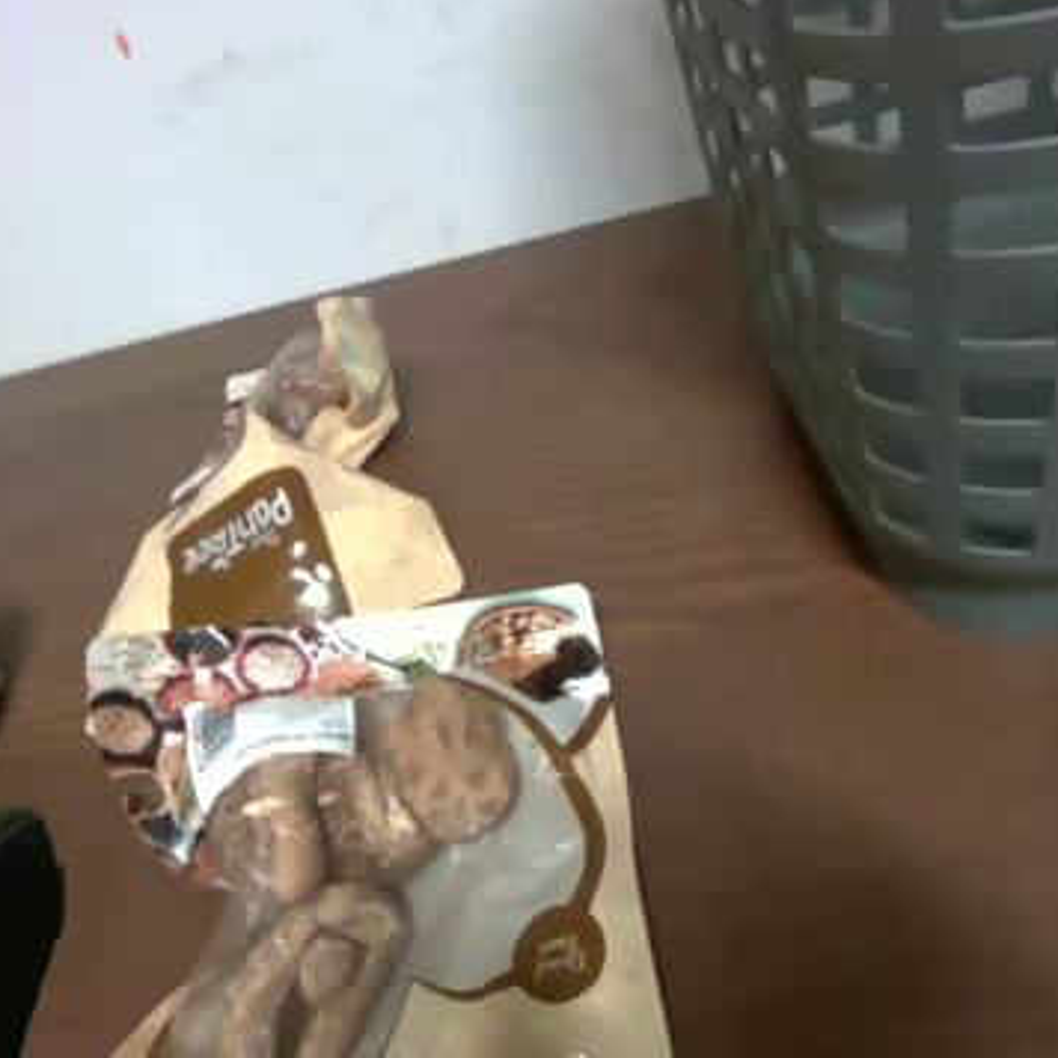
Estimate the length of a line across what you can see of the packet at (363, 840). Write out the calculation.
Actual size ≈ 12.8 cm
Edge pixels: (163, 857), (628, 818)
Size in the image = √((628 − 163)² + (857 − 818)²) = 467 px
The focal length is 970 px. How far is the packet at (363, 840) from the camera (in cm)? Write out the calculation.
Depth = focal length × actual size ÷ size in the image = 970 × 12.8 ÷ 467 = 26.6 cm
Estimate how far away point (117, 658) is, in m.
0.277
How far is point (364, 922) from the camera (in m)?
0.248
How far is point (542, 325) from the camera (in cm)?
52.2
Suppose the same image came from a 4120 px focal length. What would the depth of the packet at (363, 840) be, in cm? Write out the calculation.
Depth = focal length × actual size ÷ size in the image = 4120 × 12.8 ÷ 467 = 112.9 cm
